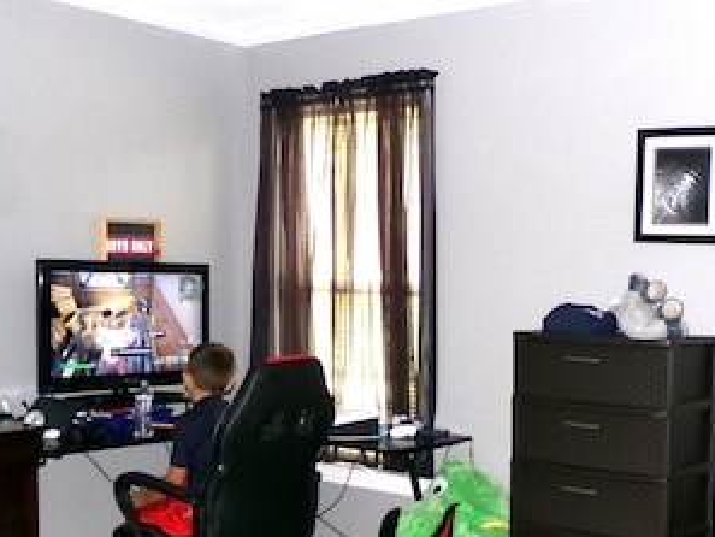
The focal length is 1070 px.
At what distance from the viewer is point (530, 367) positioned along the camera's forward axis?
11.3ft

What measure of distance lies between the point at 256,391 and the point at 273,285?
150 cm

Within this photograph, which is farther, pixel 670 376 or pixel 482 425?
pixel 482 425

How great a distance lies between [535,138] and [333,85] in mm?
1016

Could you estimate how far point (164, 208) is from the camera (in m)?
4.82

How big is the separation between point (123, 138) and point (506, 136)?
164 centimetres

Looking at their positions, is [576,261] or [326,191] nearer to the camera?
[576,261]

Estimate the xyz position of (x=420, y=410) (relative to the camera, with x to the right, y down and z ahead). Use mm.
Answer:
(257, 581, 4342)

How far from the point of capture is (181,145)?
4.90 m

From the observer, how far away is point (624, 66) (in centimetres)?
381

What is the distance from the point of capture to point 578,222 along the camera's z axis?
154 inches

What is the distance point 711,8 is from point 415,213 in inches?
55.4

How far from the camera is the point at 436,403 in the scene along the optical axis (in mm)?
4356

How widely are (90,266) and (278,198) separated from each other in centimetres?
90

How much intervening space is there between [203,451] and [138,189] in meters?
1.44

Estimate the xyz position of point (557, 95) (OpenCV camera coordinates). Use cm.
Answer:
(75, -65, 399)

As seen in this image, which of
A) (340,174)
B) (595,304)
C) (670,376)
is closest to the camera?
(670,376)

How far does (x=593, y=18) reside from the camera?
3.89 m

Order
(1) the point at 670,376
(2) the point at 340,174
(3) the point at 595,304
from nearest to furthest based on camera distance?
(1) the point at 670,376, (3) the point at 595,304, (2) the point at 340,174

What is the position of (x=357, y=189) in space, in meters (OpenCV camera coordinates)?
(0.01, -0.33, 4.59)

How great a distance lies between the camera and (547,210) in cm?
402

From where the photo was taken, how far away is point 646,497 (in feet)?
10.4

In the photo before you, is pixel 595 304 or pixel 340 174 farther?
pixel 340 174
